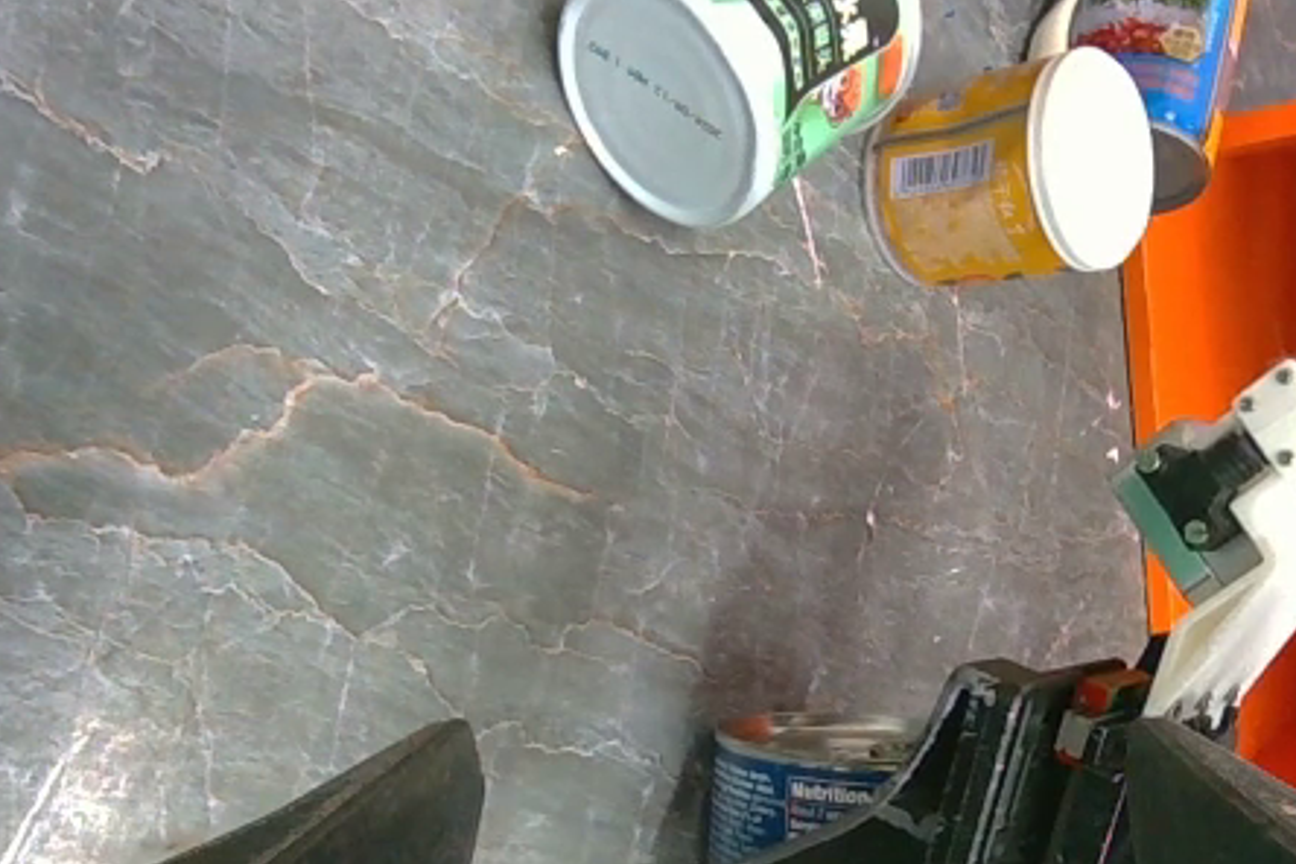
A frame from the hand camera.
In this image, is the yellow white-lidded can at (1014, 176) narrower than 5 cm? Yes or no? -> no
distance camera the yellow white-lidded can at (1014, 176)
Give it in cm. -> 34.2 cm, roughly.
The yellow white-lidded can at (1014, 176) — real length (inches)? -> Around 3.7 in long.
